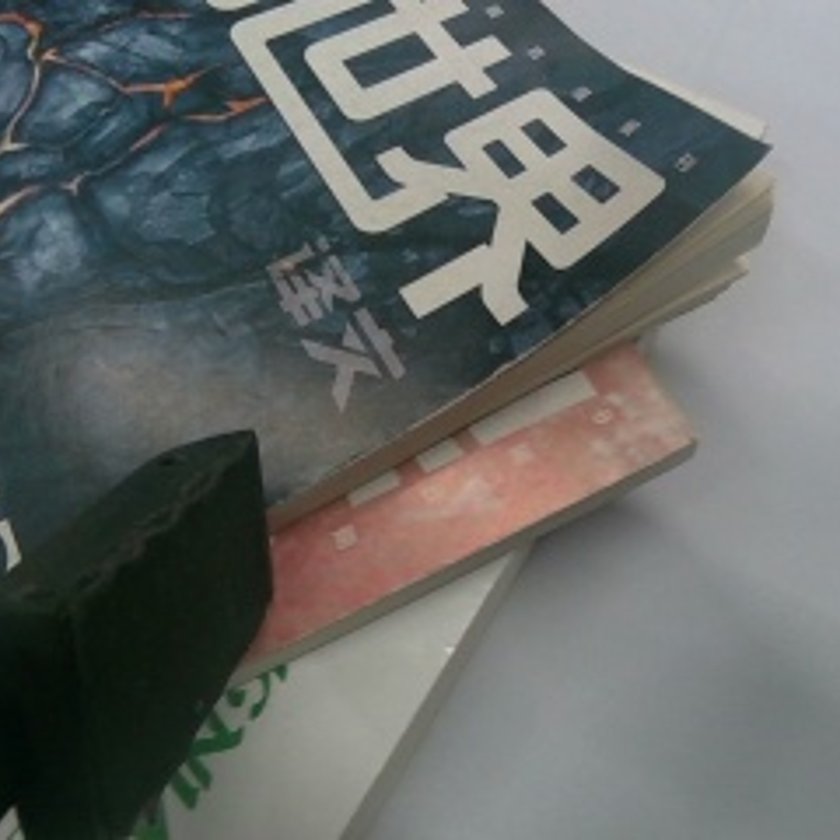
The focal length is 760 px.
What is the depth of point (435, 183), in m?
0.111
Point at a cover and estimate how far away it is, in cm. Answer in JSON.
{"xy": [187, 218], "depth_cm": 10.7}
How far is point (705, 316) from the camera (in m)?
0.151
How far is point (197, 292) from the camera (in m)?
0.100
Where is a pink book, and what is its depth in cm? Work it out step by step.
Position in the image: (593, 432)
Edge pixels: (417, 458), (475, 566)
Size in pixels = √((475 − 417)² + (566 − 458)²) = 123 px
Physical size ≈ 1.7 cm
Depth = focal length × physical size / size in pixels = 760 × 1.7 / 123 = 10.5 cm
